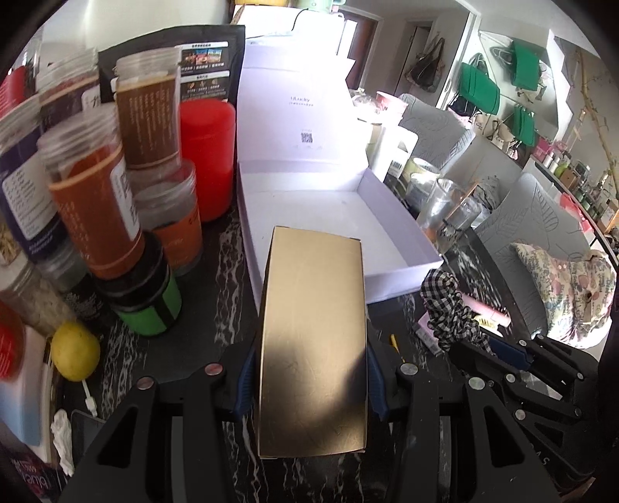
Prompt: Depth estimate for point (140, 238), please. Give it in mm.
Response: 152 millimeters

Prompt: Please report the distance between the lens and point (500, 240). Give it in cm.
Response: 51.4 centimeters

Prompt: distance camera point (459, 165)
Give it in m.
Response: 1.867 meters

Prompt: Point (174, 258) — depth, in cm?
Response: 21.8 centimeters

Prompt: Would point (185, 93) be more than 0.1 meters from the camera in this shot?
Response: yes

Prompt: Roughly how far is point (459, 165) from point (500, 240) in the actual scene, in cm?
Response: 188.0 centimeters

